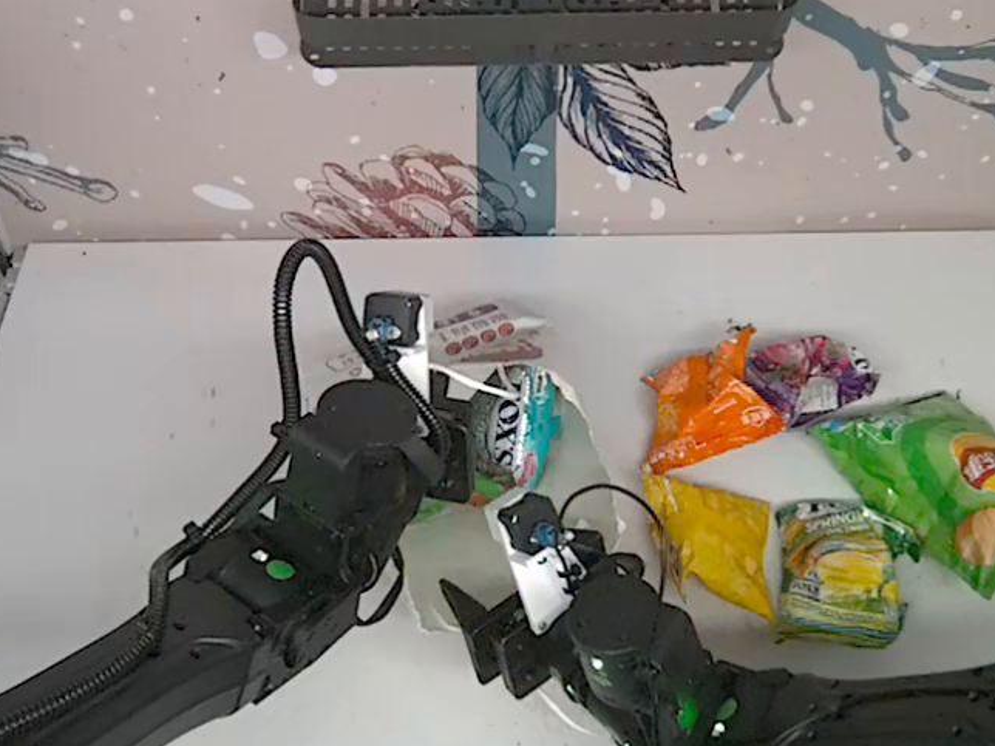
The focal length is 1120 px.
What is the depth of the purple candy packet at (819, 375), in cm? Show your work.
Endpoints: (759, 375), (879, 375)
Actual span ~ 10.7 cm
Span in the image = 879 - 759 = 120 px
Depth = focal length * actual span / span in the image = 1120 * 10.7 / 120 = 99.9 cm
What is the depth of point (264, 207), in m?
1.24
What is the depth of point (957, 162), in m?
1.20
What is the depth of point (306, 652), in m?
0.60
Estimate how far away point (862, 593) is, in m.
0.91
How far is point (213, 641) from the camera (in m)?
0.56
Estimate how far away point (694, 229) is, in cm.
125.0
